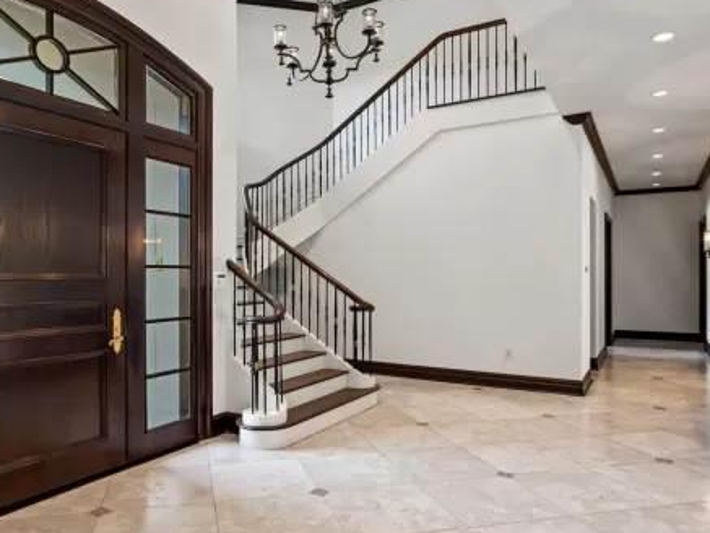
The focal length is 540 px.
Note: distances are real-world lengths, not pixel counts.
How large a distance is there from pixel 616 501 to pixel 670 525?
0.33m

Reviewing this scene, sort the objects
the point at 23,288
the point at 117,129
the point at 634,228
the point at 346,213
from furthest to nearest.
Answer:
1. the point at 634,228
2. the point at 346,213
3. the point at 117,129
4. the point at 23,288

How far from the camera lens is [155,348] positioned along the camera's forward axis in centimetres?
385

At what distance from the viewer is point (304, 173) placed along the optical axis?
852cm

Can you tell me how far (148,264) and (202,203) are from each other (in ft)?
2.32

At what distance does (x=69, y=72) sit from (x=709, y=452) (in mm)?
5209

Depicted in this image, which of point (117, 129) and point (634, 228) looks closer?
point (117, 129)

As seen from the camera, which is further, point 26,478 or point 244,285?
point 244,285

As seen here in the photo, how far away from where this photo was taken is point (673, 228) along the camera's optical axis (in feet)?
36.1

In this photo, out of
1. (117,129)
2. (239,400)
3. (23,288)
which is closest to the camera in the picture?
(23,288)

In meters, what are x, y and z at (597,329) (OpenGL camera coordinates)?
(3.38, -0.88, -7.98)

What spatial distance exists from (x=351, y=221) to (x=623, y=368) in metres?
4.37

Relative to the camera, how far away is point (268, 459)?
3877mm

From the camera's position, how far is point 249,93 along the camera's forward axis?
9281mm

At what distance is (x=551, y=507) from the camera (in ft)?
10.5

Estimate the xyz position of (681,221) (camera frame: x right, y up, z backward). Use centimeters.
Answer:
(618, 86, -1094)

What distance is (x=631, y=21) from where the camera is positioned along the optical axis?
3.77m

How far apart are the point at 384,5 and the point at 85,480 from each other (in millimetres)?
9166

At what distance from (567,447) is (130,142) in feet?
12.9

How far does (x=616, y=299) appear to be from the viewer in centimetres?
1143

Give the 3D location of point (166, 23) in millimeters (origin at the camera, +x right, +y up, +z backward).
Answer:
(-1408, 1804, -3925)

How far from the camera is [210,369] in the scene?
4.26 metres

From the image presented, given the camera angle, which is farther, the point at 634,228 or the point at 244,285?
the point at 634,228
